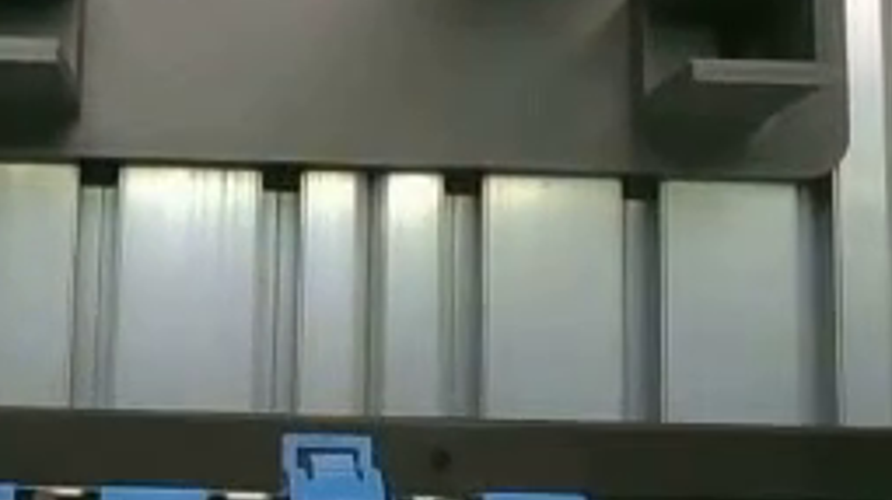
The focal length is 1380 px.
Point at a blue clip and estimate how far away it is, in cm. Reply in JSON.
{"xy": [334, 480], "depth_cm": 16.2}
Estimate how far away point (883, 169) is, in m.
0.311
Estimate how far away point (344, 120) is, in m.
0.303
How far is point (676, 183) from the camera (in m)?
0.309
